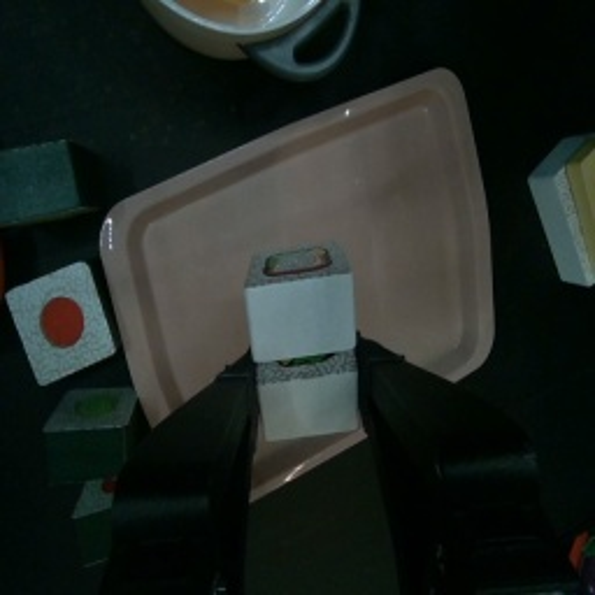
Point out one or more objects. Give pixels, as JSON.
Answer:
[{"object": "pink plate", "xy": [201, 233]}]

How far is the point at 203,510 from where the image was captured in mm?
69

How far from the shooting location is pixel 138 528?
0.227 ft

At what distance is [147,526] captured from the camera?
0.227 feet

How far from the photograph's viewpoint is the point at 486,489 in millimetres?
72

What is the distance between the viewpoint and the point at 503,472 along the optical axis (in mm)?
72

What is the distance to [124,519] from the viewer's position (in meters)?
0.069
